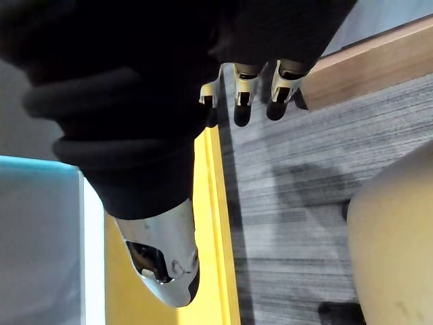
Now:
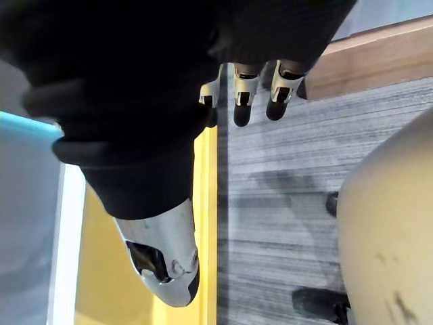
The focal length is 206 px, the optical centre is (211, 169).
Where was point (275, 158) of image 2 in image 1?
[283, 171]
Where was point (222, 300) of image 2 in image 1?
[247, 322]
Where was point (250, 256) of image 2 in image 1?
[271, 274]
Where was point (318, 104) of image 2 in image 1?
[320, 113]
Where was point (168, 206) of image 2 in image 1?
on the gripper
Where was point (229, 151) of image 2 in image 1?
[237, 168]
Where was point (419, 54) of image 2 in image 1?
[418, 55]
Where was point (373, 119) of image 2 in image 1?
[380, 122]
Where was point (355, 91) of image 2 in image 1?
[356, 96]
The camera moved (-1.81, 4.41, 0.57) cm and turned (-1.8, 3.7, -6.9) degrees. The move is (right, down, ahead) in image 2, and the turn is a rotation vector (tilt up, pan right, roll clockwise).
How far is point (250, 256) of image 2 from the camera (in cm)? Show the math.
In image 1: (271, 274)
Lens distortion: small
Corrected for the turn = (271, 274) rotated by (1.8, -3.7, 6.9) degrees = (244, 270)
Parallax in y = 270 - 256 = 14 px
Pixels from centre = 270 - 169 = 101 px
Depth = (focal length * move down - pixels from centre * move ahead) / parallax = (206 * 4.41 - 101 * 0.57) / 14 = (908.46 - 57.57) / 14 = 850.89 / 14 = 60.8 cm
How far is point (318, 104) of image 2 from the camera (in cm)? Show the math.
In image 1: (320, 113)
Lens distortion: small
Corrected for the turn = (320, 113) rotated by (1.8, -3.7, 6.9) degrees = (310, 120)
Parallax in y = 120 - 104 = 16 px
Pixels from centre = 120 - 169 = -49 px
Depth = (focal length * move down - pixels from centre * move ahead) / parallax = (206 * 4.41 - (-49) * 0.57) / 16 = (908.46 - (-27.93)) / 16 = 936.39 / 16 = 58.5 cm
